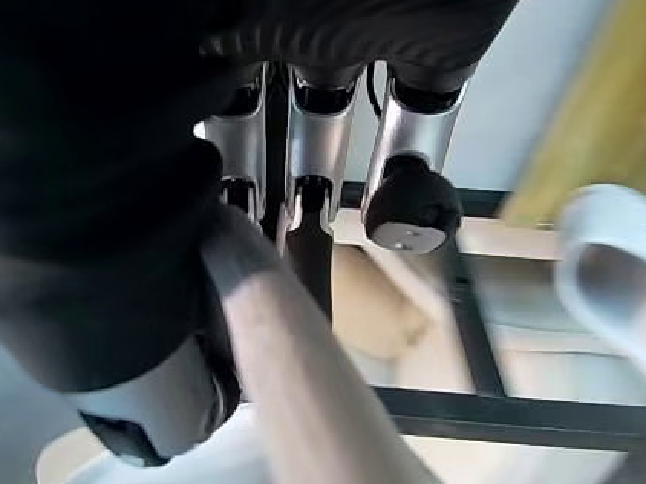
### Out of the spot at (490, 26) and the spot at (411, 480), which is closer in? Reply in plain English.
The spot at (411, 480) is closest.

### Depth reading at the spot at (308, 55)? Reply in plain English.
Around 7.3 cm.

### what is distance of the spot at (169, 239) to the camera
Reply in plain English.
About 5.8 cm from the camera.

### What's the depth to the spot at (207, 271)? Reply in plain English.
It's roughly 7.0 cm from the lens.

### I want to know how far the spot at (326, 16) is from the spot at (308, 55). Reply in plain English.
Straight line: 0.9 cm.

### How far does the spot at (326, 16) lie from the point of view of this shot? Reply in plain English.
6.4 cm, roughly.

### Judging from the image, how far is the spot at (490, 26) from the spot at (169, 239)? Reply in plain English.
6.0 cm

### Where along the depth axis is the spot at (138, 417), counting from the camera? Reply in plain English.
I'd estimate 6.9 cm.

